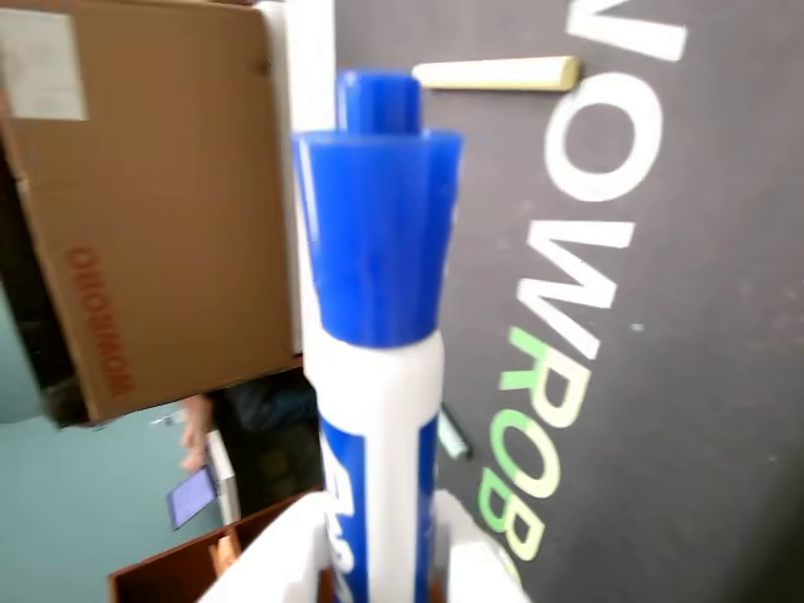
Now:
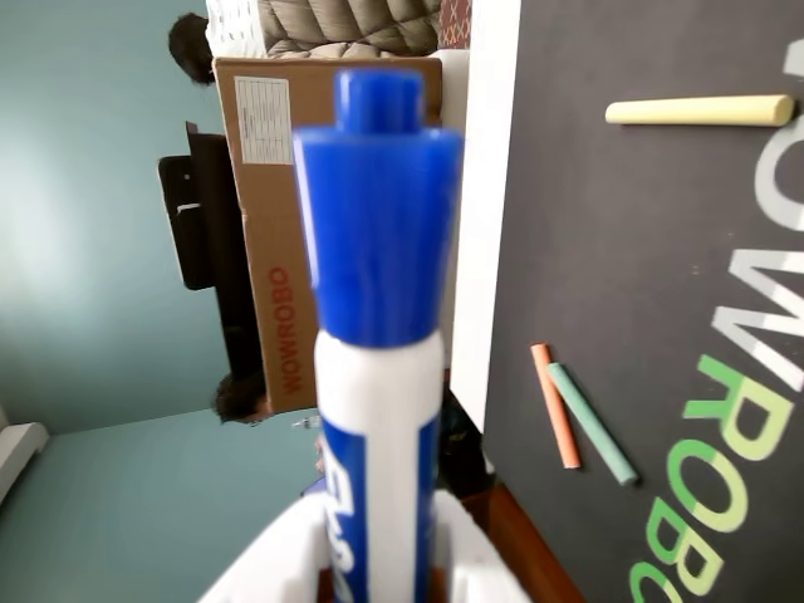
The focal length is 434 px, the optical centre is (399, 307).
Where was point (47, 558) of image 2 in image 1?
out of view
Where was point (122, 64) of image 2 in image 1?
out of view
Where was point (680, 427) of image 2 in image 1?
[498, 399]
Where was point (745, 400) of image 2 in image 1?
[549, 369]
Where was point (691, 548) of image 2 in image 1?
[516, 515]
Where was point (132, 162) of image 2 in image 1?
out of view
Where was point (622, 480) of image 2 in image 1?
[455, 453]
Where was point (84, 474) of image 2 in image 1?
out of view
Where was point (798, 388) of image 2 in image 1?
[592, 356]
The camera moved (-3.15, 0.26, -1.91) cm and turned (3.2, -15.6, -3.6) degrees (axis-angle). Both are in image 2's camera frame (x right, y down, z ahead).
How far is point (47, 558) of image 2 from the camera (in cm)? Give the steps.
In image 1: out of view, so can't triangulate
Depth by eye ≈ 188.6 cm
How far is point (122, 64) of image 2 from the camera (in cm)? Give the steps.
In image 1: out of view, so can't triangulate
Depth by eye ≈ 192.3 cm
